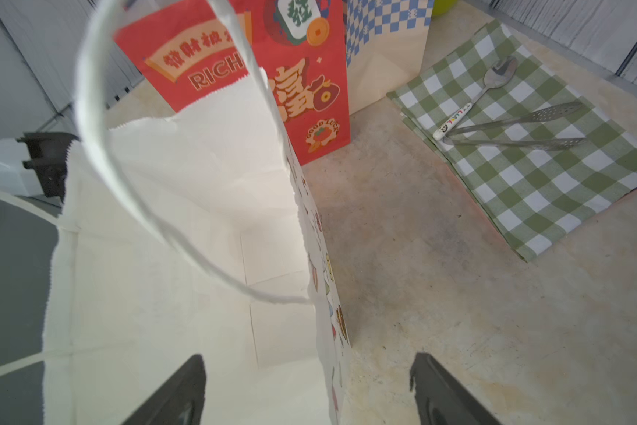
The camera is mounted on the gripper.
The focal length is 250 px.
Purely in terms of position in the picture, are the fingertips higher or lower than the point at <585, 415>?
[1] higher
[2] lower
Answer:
[1]
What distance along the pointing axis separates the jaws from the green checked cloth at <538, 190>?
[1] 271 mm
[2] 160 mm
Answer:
[1]
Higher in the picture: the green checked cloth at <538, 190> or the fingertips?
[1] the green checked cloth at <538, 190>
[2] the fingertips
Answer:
[1]
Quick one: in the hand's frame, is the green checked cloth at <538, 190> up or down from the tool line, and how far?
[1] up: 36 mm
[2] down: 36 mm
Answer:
[2]
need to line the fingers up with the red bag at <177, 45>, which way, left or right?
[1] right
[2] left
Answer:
[2]
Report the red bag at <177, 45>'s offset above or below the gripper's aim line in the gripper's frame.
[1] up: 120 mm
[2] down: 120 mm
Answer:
[1]
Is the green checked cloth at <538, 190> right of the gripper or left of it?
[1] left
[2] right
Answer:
[2]
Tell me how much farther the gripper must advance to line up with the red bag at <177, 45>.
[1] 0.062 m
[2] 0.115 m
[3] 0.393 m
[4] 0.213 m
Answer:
[4]
